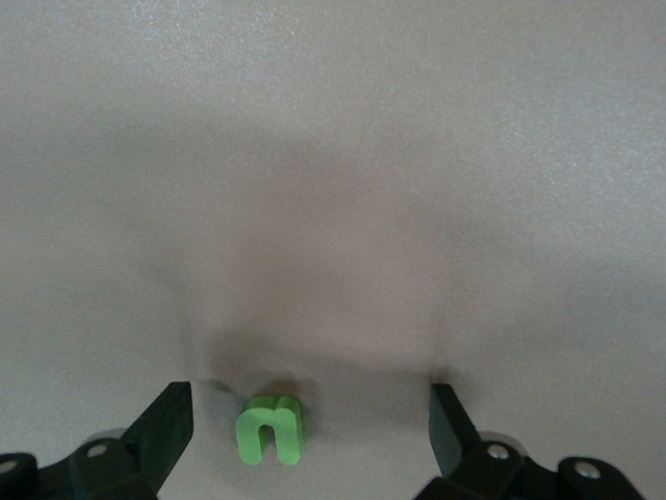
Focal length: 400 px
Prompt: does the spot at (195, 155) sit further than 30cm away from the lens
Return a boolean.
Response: False

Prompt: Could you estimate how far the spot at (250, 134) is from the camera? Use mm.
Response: Its depth is about 131mm.

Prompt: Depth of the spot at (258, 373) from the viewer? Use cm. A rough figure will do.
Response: Maybe 15cm.

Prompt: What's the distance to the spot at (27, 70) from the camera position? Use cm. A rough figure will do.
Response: The spot at (27, 70) sits about 13cm away.

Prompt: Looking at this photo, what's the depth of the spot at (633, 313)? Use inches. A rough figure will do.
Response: About 5in from the camera.

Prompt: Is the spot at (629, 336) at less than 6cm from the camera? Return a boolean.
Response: False

